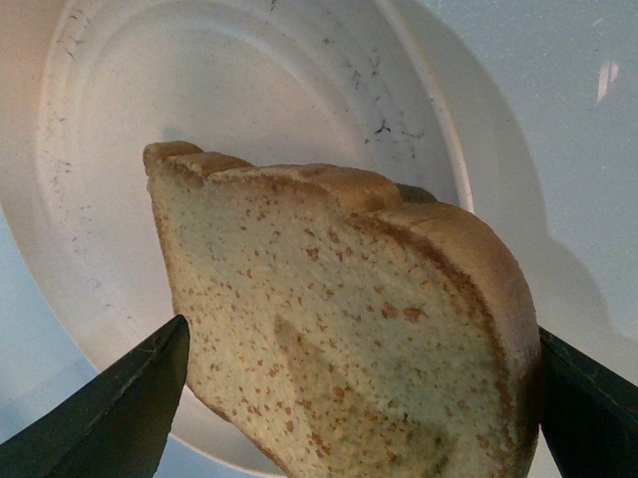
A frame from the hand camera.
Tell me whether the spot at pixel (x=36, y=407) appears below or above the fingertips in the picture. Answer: Below.
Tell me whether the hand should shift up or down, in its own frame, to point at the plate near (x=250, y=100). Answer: up
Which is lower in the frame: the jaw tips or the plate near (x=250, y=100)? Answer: The jaw tips.
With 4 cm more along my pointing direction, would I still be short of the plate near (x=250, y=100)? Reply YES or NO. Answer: YES.
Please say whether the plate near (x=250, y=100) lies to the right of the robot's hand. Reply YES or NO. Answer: NO.
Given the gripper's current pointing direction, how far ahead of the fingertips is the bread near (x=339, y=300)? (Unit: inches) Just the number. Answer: 0.2
